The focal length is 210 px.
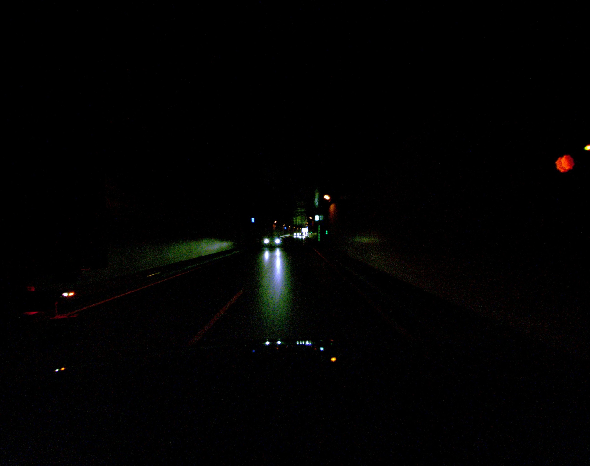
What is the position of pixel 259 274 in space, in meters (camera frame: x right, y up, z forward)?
(-1.54, -1.62, 8.63)

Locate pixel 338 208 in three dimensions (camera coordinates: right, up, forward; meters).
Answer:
(2.79, 1.76, 13.74)

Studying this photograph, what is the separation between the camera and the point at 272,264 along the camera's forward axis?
11.1 m

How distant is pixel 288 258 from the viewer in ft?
45.0

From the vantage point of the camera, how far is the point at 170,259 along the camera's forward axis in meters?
9.87

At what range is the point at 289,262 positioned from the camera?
1176 centimetres

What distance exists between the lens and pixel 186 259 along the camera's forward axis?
11.2 metres

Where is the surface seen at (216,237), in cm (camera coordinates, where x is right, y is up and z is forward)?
(-593, -18, 1535)

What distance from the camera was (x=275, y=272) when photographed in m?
9.01

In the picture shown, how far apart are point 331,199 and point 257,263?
823cm

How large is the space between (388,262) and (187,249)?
10152mm

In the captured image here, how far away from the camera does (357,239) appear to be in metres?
9.60

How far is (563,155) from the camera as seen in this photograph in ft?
6.78

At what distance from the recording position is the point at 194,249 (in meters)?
12.1
